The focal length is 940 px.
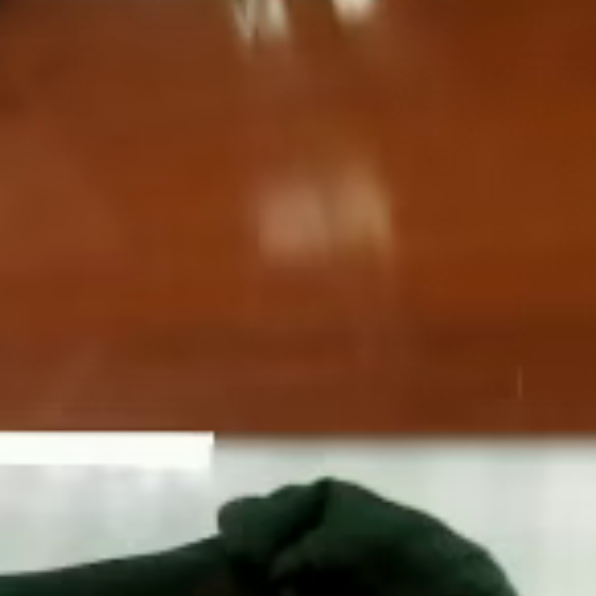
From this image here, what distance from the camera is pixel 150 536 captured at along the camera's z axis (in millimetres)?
644

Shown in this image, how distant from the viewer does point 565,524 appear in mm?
593

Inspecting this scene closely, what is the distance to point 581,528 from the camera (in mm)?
588

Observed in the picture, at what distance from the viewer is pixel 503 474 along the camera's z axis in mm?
625

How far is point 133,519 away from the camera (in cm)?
65.0

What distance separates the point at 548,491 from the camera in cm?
60.8

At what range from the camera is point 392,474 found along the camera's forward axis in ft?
2.110

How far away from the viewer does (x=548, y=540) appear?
1.935 ft

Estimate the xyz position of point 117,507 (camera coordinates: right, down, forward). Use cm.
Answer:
(-12.8, 14.9, 65.5)

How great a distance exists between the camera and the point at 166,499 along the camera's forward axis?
25.72 inches
